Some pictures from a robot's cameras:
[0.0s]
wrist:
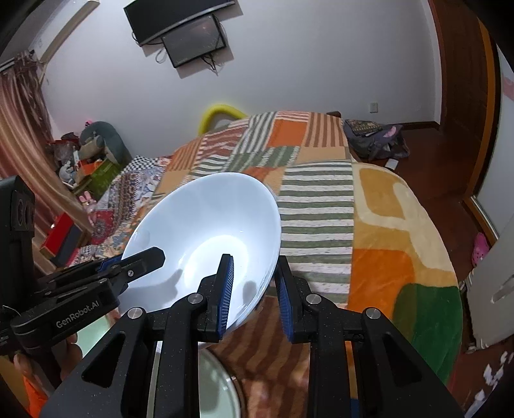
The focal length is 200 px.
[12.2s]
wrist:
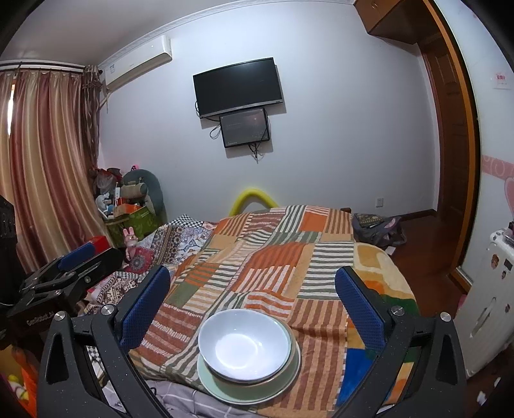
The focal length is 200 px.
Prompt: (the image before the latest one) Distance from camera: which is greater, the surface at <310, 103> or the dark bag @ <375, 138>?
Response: Between the surface at <310, 103> and the dark bag @ <375, 138>, the one lying at greater depth is the surface at <310, 103>.

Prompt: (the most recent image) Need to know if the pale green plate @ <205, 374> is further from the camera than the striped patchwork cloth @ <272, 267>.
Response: no

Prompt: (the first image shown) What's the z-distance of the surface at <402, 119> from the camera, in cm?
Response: Seen from the camera, the surface at <402, 119> lies at a depth of 129.7 centimetres.

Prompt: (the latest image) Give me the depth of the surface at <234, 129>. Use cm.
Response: By my estimate, the surface at <234, 129> is 154.6 centimetres from the camera.

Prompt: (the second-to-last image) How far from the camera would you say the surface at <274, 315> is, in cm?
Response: The estimated depth of the surface at <274, 315> from the camera is 21.0 centimetres.

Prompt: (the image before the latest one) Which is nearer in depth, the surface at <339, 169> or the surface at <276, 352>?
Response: Of the two, the surface at <339, 169> and the surface at <276, 352>, the one nearest the camera is the surface at <276, 352>.

